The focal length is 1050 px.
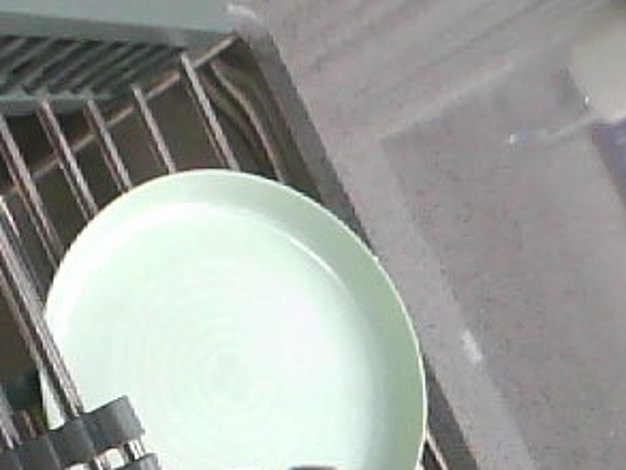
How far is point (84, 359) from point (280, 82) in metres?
0.200

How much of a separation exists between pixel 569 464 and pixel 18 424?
1.288 feet

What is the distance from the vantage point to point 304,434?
1.598ft

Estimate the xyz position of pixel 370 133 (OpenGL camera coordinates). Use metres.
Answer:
(0.033, 0.059, -0.621)

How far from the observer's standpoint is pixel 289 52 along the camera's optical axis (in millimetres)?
572

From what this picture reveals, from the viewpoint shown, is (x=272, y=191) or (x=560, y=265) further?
(x=560, y=265)

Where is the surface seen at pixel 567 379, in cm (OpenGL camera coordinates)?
(17.1, -9.8, -71.6)

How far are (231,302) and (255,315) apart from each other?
14 millimetres

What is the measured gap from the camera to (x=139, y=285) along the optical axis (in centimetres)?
46.1

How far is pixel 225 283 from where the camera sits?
1.615 feet

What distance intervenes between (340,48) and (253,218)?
0.569 ft

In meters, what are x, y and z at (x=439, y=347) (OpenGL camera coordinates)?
(0.067, -0.061, -0.565)

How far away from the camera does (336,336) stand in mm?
515

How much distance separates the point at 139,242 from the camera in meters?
0.467

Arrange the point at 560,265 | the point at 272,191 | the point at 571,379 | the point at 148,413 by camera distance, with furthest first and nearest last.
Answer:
the point at 560,265 → the point at 571,379 → the point at 272,191 → the point at 148,413

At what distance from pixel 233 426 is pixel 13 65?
0.183 metres

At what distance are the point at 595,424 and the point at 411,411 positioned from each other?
27.6cm

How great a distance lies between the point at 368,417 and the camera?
500mm

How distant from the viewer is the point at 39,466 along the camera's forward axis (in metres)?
0.361

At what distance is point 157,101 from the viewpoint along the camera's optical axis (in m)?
0.537

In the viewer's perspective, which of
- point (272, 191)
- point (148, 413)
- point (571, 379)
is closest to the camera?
point (148, 413)

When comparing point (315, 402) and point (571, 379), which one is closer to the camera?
point (315, 402)
